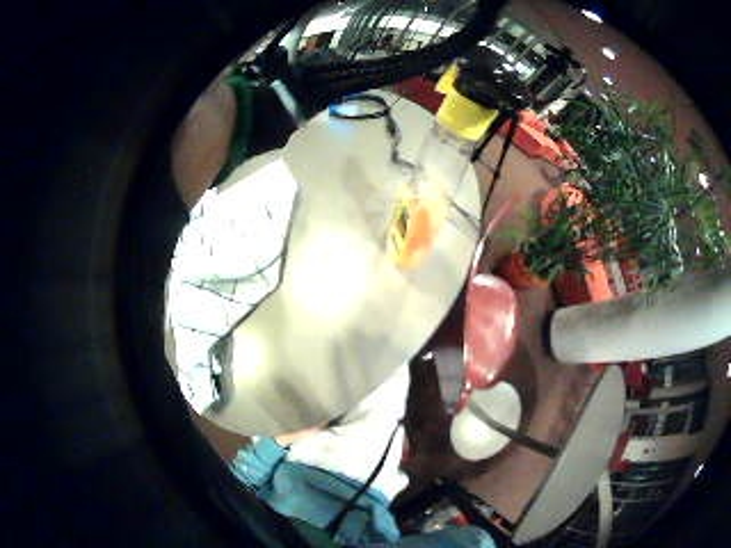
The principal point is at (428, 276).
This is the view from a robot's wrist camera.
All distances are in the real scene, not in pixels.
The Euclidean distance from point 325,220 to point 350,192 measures 6 centimeters.
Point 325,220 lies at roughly 23 centimeters from the camera.
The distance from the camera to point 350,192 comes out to 25 centimeters.
